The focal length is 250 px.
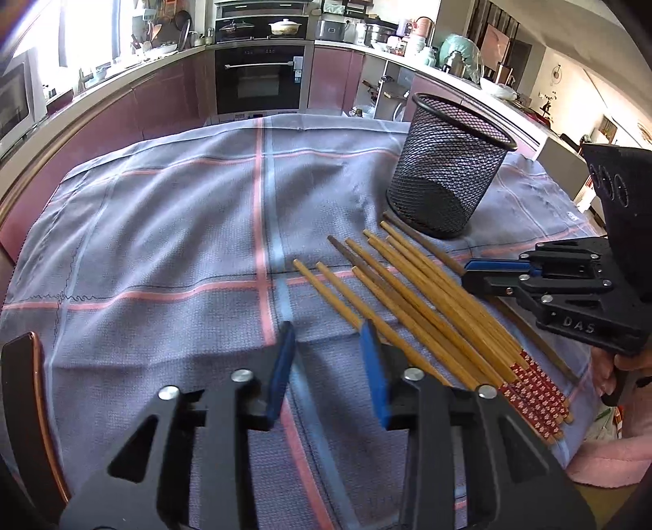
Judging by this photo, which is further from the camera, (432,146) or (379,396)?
(432,146)

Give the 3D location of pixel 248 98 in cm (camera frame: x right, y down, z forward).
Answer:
(-72.4, -149.4, 182.5)

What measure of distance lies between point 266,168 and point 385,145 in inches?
6.16

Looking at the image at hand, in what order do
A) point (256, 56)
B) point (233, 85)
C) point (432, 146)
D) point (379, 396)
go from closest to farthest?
point (379, 396) → point (432, 146) → point (256, 56) → point (233, 85)

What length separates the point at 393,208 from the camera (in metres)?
0.205

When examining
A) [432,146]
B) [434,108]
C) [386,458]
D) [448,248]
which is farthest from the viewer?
[448,248]

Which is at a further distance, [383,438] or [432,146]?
[432,146]

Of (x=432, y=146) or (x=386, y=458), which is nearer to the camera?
(x=386, y=458)

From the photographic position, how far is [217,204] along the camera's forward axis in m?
0.177

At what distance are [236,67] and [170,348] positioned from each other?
7.654 ft

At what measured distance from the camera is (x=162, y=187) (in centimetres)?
18.1

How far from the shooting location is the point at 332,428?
10.0 cm

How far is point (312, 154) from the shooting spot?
24.0 centimetres

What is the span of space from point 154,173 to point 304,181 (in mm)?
156

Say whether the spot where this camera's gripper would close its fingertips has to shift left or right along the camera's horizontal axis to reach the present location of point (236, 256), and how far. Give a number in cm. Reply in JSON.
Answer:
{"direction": "left", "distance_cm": 5.8}

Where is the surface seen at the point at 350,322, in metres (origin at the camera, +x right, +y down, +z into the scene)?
(0.012, 0.033, 0.137)

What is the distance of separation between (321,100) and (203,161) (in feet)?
7.576

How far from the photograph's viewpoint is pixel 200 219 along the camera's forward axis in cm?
16.6

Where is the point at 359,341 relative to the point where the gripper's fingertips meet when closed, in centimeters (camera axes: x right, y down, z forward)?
(1.7, 0.7, 0.0)

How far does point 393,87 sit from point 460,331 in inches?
69.03

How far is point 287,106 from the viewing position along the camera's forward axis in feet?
6.549

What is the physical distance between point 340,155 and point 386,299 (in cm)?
17.0

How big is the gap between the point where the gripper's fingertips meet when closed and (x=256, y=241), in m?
0.076

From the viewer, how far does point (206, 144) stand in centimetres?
23.0

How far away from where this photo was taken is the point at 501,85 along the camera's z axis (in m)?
0.698

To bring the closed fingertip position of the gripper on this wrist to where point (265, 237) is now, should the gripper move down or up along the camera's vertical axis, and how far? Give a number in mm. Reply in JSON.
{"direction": "up", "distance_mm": 53}

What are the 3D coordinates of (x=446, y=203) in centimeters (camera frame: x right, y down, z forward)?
(8.9, -4.6, 17.2)
